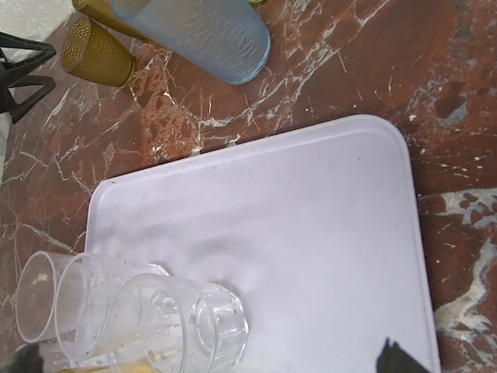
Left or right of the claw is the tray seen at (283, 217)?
right
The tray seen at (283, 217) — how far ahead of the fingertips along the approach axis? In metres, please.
0.178
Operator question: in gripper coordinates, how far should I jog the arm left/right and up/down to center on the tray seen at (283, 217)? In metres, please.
0.069 right and 0.077 down
